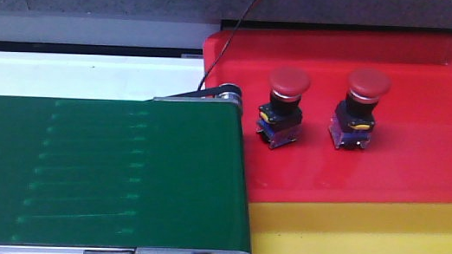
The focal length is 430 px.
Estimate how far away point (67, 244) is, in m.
0.282
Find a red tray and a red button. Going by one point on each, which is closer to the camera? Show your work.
Red tray: pixel (415, 157), depth ≈ 42.6 cm
Red button: pixel (290, 82), depth ≈ 38.0 cm
Compare the depths: 38.0 < 42.6
Closer to the camera: red button
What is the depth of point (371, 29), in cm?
50.8
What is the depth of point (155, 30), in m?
0.515
